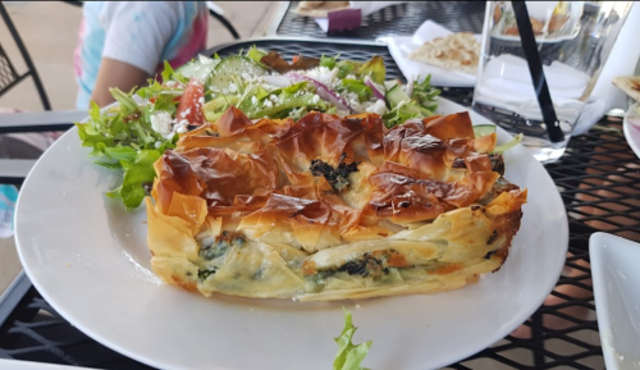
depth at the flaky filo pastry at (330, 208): 29.3 centimeters
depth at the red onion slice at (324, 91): 40.3 centimeters
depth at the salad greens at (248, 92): 39.2 centimeters
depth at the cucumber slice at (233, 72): 41.7 centimeters
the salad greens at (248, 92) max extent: 19.9 centimeters
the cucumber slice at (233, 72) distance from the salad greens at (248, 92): 3.2 centimeters
